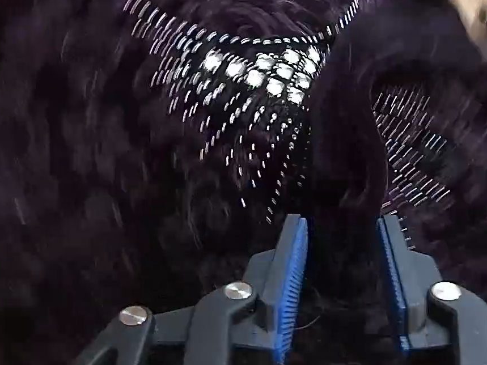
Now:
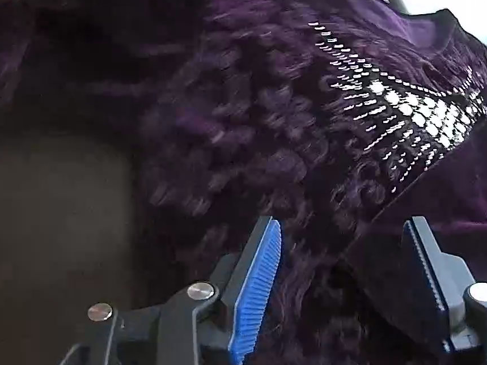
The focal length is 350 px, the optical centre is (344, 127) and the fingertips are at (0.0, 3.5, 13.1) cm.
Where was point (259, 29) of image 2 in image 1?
[59, 32]
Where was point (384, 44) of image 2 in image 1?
out of view
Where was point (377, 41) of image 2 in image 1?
out of view
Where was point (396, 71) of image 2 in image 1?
[241, 27]
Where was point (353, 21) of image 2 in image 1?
out of view
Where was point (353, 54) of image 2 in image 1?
[180, 22]
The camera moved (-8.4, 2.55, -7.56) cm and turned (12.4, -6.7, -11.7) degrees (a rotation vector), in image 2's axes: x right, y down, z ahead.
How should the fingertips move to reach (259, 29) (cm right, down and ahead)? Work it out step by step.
In image 1: (59, 32)
Lens distortion: too large to triangulate
Estimated depth: about 27.7 cm
Right of the camera: about -7.1 cm
Down from the camera: about -8.2 cm
Offset = (right, down, depth) - fingertips = (-7.1, -8.2, 27.7) - (0.0, 3.5, 13.1) = (-7.1, -11.7, 14.6) cm
If I closed now, would that point be between the fingertips? no
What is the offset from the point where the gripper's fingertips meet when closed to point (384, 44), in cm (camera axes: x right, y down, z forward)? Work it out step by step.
In image 1: out of view, so can't triangulate
Estimated depth: about 34.5 cm
Right of the camera: about 4.1 cm
Down from the camera: about -8.4 cm
Offset = (right, down, depth) - fingertips = (4.1, -8.4, 34.5) - (0.0, 3.5, 13.1) = (4.1, -11.9, 21.4) cm
If I closed now, would that point be between the fingertips? no
